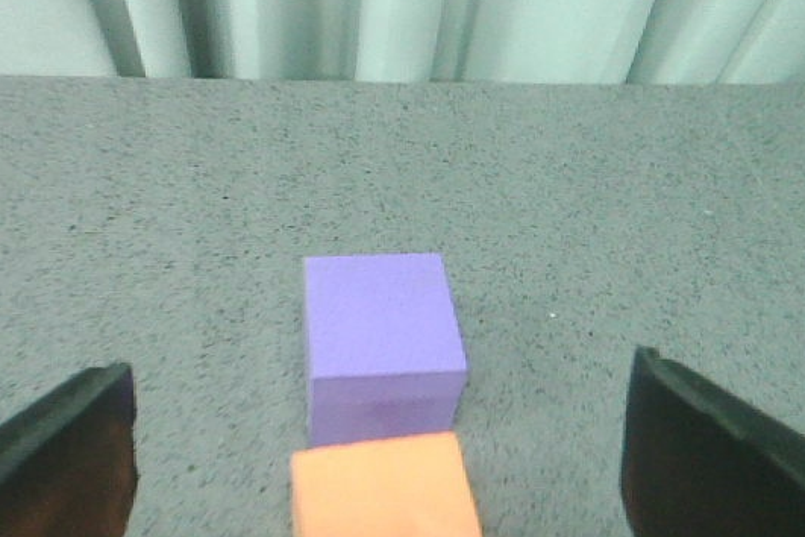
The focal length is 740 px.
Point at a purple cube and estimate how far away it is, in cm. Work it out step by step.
Location: (384, 348)
Edge pixels: (307, 351), (462, 345)
Span in the image = sqrt((462 - 307)**2 + (351 - 345)**2) = 155 px
True span ~ 6.0 cm
Distance from the camera = focal length * true span / span in the image = 740 * 6.0 / 155 = 28.6 cm
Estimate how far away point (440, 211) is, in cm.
42.5
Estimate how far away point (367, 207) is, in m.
0.422
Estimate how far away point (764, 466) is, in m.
0.075
